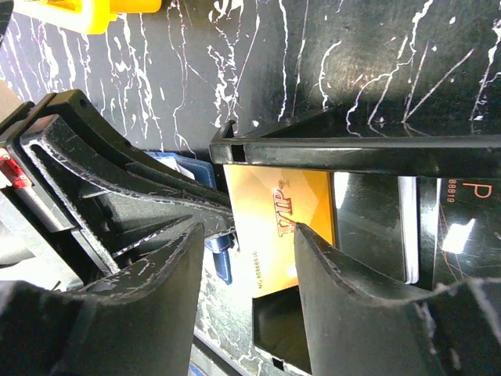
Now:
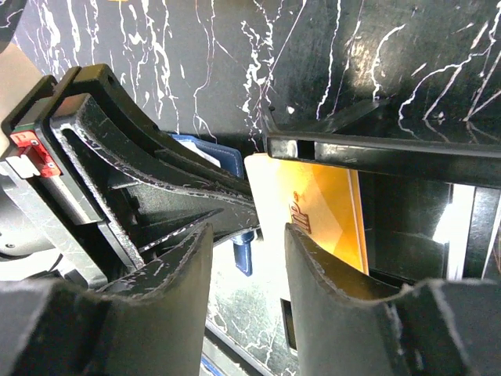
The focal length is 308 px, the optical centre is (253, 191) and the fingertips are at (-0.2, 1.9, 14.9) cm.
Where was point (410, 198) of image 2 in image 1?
[366, 198]
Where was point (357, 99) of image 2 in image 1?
[310, 109]
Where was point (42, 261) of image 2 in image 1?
[31, 269]
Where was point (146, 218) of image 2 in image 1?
[120, 226]
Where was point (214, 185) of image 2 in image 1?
[180, 193]
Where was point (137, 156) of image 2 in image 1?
[104, 168]
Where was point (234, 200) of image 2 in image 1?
[200, 206]
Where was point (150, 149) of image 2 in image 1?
[121, 162]
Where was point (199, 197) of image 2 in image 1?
[165, 203]
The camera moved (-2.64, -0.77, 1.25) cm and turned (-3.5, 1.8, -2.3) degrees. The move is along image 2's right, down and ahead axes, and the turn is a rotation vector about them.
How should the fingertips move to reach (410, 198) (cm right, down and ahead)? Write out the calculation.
Same point in image 1: (366, 198)
Lens distortion: small
Without the rotation = (366, 198) rotated by (3.5, -1.8, 2.3) degrees = (355, 183)
Parallax in x = 355 - 410 = -55 px
Pixels from centre = 355 - 253 = 102 px
Depth = (focal length × move right - pixels from centre × move ahead) / parallax = (308 × (-2.64) - 102 × 1.25) / (-55) = (-813.12 - 127.5) / (-55) = -940.62 / (-55) = 17.1 cm
Right of the camera = (x - centre x) × depth / focal length = (410 - 253) × 17.1 / 308 = 8.7 cm
Down from the camera = (y - centre y) × depth / focal length = (198 - 191) × 17.1 / 308 = 0.4 cm
Offset = (right, down, depth) - fingertips = (8.7, 0.4, 17.1) - (-0.2, 1.9, 14.9) = (8.9, -1.5, 2.2) cm
Between the fingers? no
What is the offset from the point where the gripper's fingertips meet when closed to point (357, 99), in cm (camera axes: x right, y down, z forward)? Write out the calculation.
Same point in image 1: (310, 109)
Lens distortion: small
Without the rotation = (310, 109) rotated by (3.5, -1.8, 2.3) degrees = (305, 91)
Parallax in x = 305 - 357 = -52 px
Pixels from centre = 305 - 253 = 52 px
Depth = (focal length × move right - pixels from centre × move ahead) / parallax = (308 × (-2.64) - 52 × 1.25) / (-52) = (-813.12 - 65) / (-52) = -878.12 / (-52) = 16.9 cm
Right of the camera = (x - centre x) × depth / focal length = (357 - 253) × 16.9 / 308 = 5.7 cm
Down from the camera = (y - centre y) × depth / focal length = (99 - 191) × 16.9 / 308 = -5.0 cm
Offset = (right, down, depth) - fingertips = (5.7, -5.0, 16.9) - (-0.2, 1.9, 14.9) = (5.9, -6.9, 2.0) cm
Between the fingers? no
